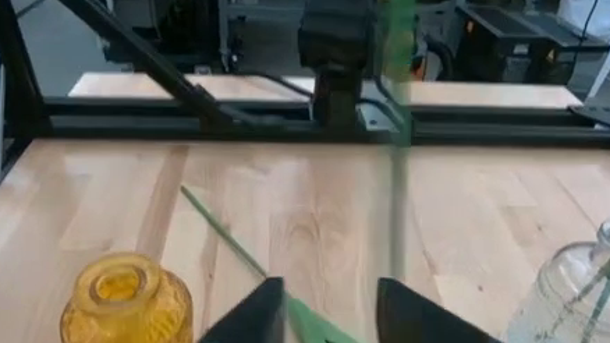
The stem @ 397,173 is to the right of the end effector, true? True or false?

true

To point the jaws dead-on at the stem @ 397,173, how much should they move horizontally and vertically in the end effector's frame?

In the end effector's frame, pointing the fingers straight at the stem @ 397,173 calls for a shift of 10.5 cm to the right and 7.3 cm down.

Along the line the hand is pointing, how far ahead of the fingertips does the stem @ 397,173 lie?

The stem @ 397,173 lies ahead of the gripper tips, along the gripper axis, by 38.0 cm.

